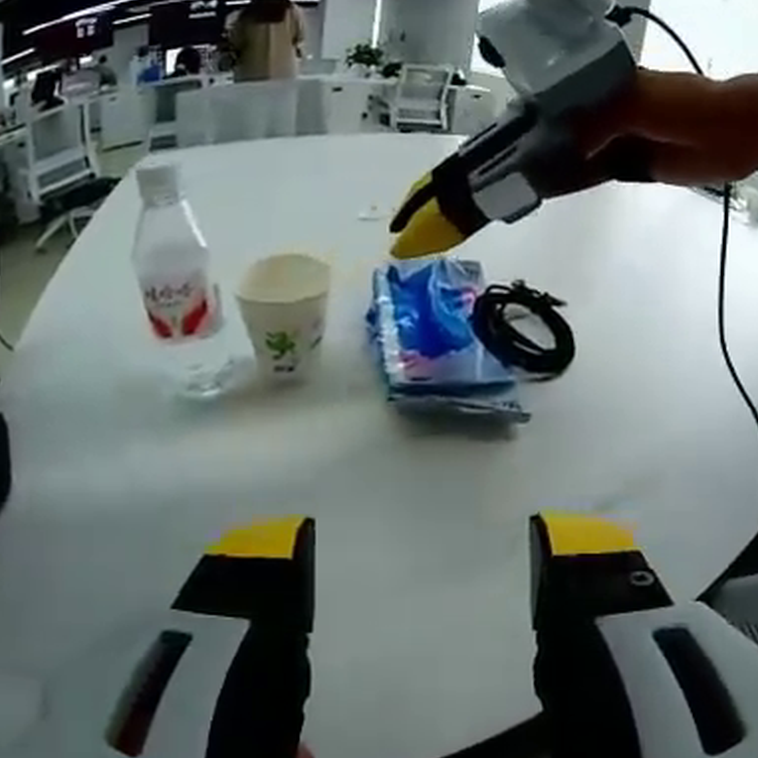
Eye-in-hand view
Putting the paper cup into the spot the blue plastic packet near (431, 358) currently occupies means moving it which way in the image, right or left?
Right.
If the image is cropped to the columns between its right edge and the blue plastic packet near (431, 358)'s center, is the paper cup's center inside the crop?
No.
